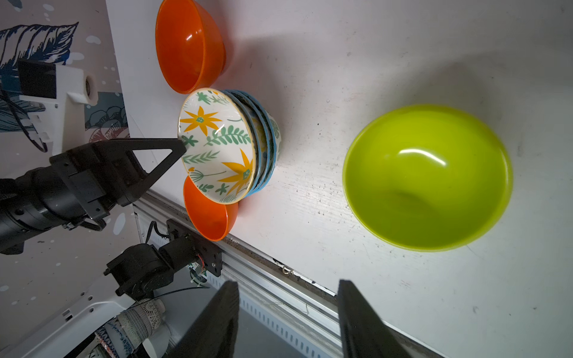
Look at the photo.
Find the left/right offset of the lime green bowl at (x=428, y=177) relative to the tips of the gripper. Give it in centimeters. 13.2 cm to the right, approximately.
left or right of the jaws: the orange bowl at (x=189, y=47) Left, as far as I can tell.
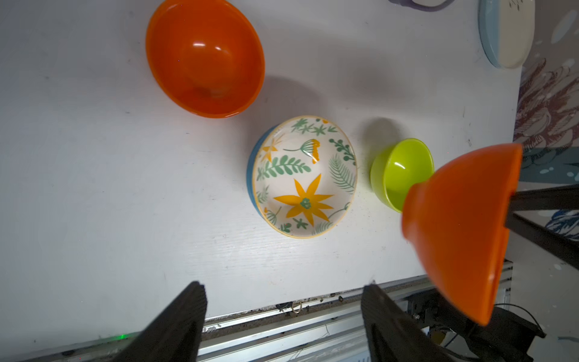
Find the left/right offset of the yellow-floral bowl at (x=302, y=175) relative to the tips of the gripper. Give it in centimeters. 2.1 cm to the right, approximately.
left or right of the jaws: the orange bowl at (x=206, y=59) Left, as far as I can tell.
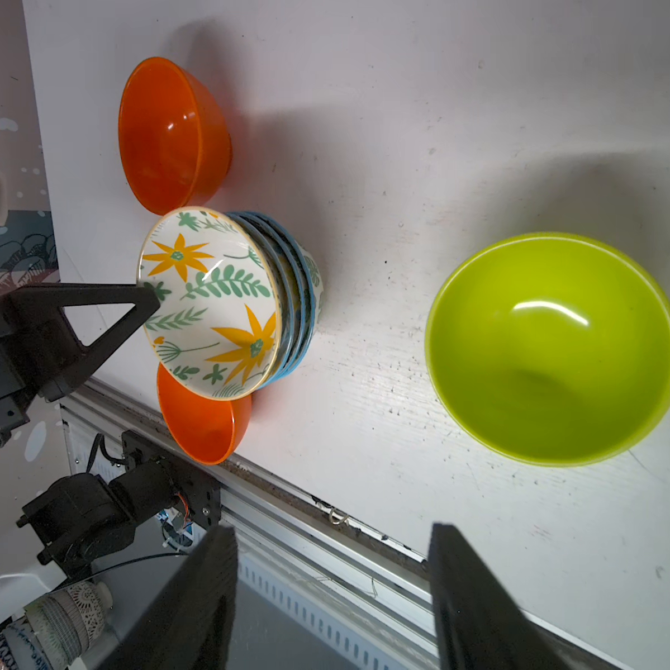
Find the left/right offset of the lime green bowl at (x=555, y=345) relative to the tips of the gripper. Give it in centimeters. 13.1 cm to the right, approximately.
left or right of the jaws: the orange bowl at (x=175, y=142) Left, as far as I can tell.
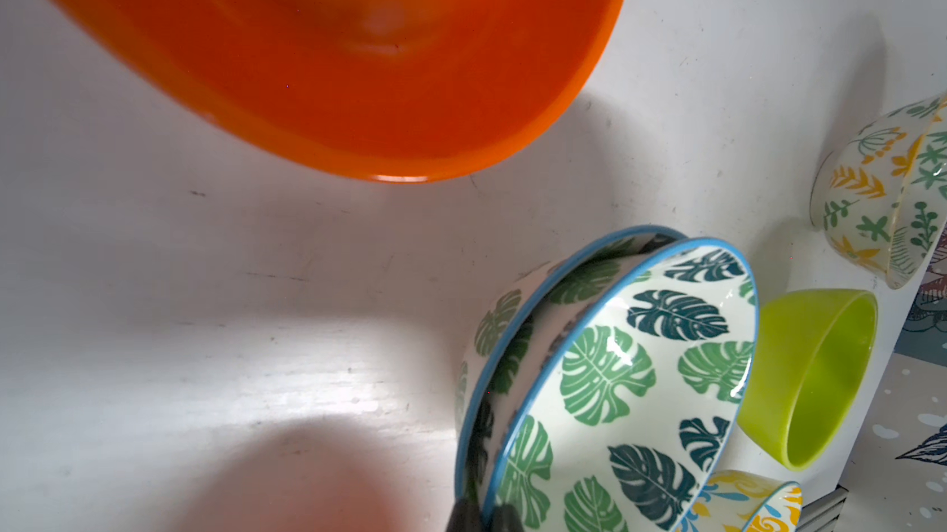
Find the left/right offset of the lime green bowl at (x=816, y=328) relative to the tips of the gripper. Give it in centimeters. 17.9 cm to the right, approximately.
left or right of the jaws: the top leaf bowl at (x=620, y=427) Right, as far as I can tell.
